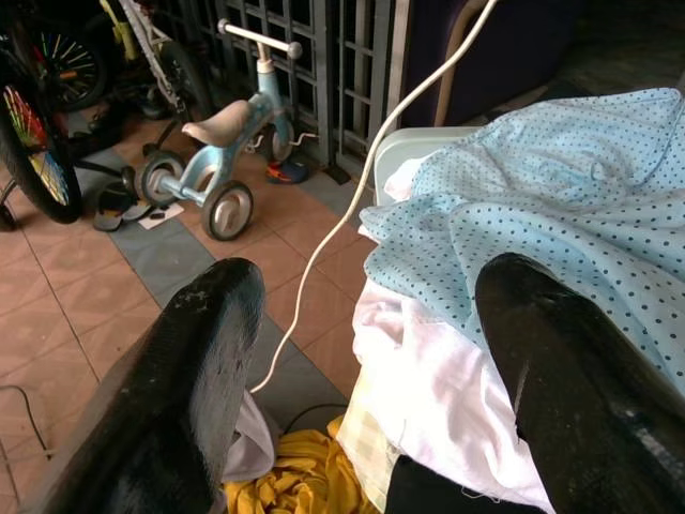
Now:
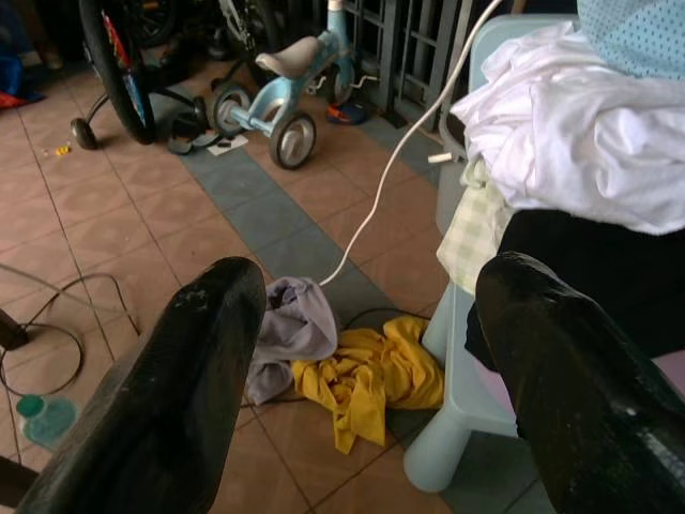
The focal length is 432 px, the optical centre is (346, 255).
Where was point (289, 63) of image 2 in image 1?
[218, 131]
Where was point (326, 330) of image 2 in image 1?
[261, 442]
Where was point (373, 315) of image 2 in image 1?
[317, 411]
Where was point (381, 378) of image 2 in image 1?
[324, 498]
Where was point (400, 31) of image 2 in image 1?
[334, 89]
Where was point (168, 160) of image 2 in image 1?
[95, 237]
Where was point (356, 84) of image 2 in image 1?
[295, 141]
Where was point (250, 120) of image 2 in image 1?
[182, 190]
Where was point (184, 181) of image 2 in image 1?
[112, 262]
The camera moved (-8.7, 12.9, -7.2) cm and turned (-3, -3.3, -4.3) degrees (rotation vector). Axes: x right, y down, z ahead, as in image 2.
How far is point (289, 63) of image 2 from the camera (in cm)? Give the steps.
Same point in image 1: (218, 131)
Lens distortion: small
Without the rotation = (218, 131) rotated by (3, 3.3, 4.3) degrees = (253, 100)
Disparity in y = 100 - 63 = 37 px
Pixels from centre = 100 - 255 = -155 px
Depth = (focal length · move down - pixels from centre · move ahead) / disparity = (432 · 12.9 - (-155) · (-7.2)) / 37 = (5572.8 - 1116) / 37 = 4456.8 / 37 = 120.5 cm
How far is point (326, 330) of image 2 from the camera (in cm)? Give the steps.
Same point in image 1: (261, 442)
Lens distortion: small
Without the rotation = (261, 442) rotated by (3, 3.3, 4.3) degrees = (276, 408)
Disparity in y = 408 - 330 = 78 px
Pixels from centre = 408 - 255 = 153 px
Depth = (focal length · move down - pixels from centre · move ahead) / disparity = (432 · 12.9 - 153 · (-7.2)) / 78 = (5572.8 - (-1101.6)) / 78 = 6674.4 / 78 = 85.6 cm
